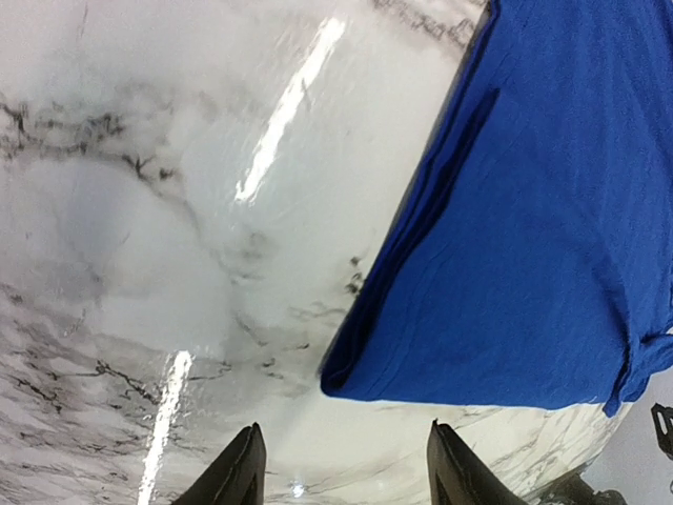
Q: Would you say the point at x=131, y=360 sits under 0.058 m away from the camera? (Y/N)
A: N
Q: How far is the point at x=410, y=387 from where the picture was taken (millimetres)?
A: Somewhere near 151 mm.
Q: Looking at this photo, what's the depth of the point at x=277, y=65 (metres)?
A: About 0.086 m.
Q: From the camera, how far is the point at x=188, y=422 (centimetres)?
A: Depth: 11.4 cm.
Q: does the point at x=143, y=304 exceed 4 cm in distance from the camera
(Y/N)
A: Y
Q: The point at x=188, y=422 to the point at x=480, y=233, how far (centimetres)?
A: Just about 13.3 cm.
